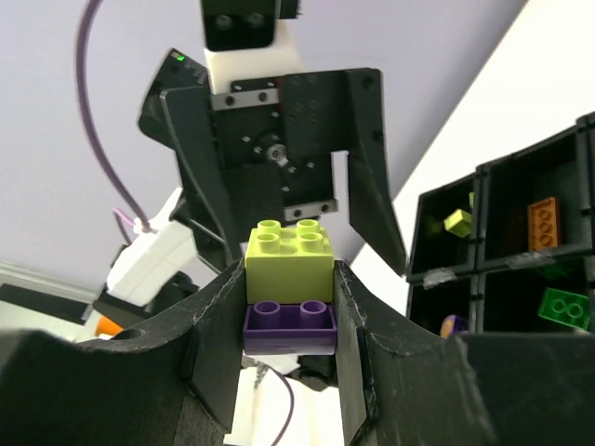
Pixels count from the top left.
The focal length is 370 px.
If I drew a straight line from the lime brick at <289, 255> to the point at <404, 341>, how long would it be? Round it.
Around 7 cm.
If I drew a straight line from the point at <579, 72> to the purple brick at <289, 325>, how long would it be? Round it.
Around 54 cm.
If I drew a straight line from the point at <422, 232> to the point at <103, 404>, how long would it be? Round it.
Around 52 cm.
